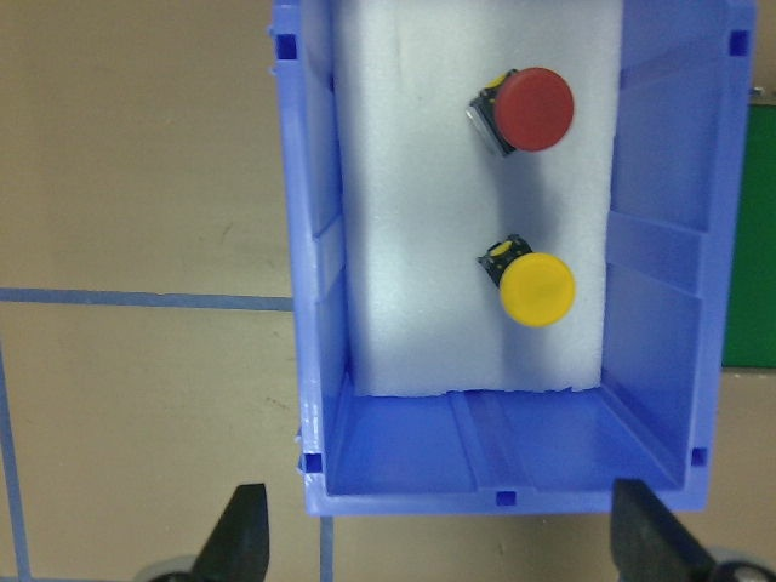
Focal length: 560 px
> To approach the red cap at (535, 100) from its side facing toward the gripper, should you come in from the left or right, in the camera's view?
A: left
B: right
A
> After a quarter turn clockwise of the image, which of the round yellow cap at (537, 290) or the red cap at (535, 100) lies closer to the left edge?
A: the red cap
B: the round yellow cap
B
